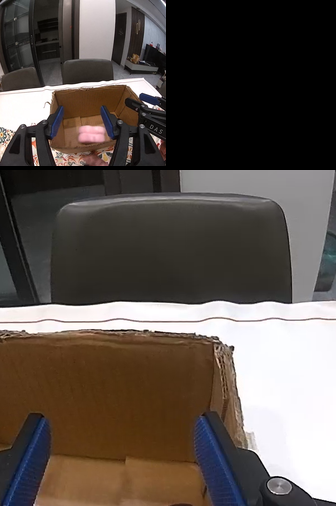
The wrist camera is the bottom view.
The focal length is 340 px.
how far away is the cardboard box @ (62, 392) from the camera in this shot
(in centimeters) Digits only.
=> 22.6
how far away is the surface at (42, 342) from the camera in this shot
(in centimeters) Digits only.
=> 19.9
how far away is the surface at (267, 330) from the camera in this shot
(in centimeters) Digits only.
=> 42.0
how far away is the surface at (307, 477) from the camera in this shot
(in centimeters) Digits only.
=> 27.5
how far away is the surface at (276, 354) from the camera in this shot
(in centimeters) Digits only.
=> 39.0
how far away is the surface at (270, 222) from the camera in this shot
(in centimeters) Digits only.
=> 47.8
